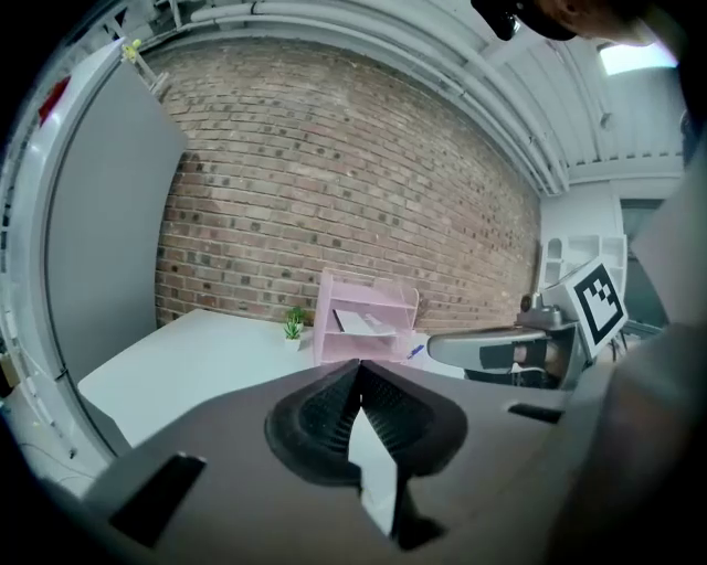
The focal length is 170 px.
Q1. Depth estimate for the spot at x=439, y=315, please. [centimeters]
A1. Roughly 98.9 cm

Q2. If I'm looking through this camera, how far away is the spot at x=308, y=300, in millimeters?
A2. Roughly 732 mm

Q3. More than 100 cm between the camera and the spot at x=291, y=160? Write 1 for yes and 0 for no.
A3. 0

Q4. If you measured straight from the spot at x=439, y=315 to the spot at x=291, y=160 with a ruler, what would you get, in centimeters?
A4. Roughly 117.6 cm

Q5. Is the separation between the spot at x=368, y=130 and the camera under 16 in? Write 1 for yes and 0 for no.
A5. 0

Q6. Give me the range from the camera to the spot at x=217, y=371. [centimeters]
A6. Roughly 32.1 cm

